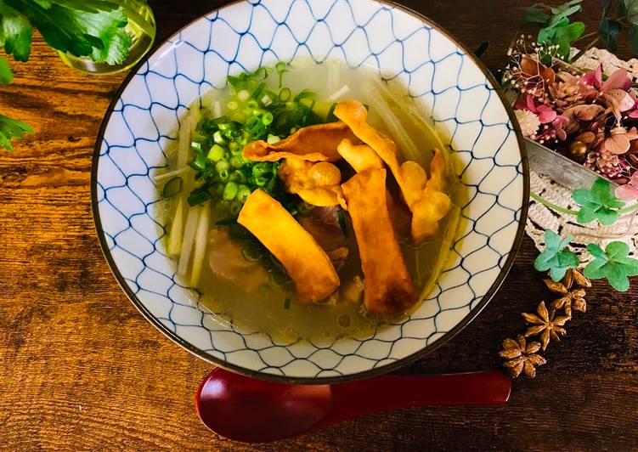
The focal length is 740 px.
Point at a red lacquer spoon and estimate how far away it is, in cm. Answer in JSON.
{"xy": [330, 401], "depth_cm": 35.2}
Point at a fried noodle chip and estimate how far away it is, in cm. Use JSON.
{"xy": [378, 245], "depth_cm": 35.8}
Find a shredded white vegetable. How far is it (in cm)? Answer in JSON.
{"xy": [200, 244], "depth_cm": 38.4}
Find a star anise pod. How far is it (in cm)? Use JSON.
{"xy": [545, 324], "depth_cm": 36.5}
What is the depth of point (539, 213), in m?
0.391
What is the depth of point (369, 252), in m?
0.357
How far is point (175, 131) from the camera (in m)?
0.401
